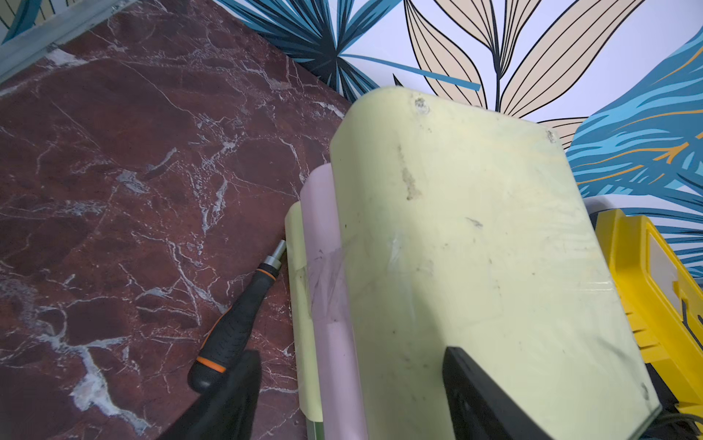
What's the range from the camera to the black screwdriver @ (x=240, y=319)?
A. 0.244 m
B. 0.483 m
A
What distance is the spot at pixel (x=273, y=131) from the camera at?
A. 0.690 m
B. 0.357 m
B
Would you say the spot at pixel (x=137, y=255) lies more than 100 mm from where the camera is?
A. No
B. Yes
B
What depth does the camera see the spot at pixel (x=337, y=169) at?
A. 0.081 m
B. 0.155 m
B
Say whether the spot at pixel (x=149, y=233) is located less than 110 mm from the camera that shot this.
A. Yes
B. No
B
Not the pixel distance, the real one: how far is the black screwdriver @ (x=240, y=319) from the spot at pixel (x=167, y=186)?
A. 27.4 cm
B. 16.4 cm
B
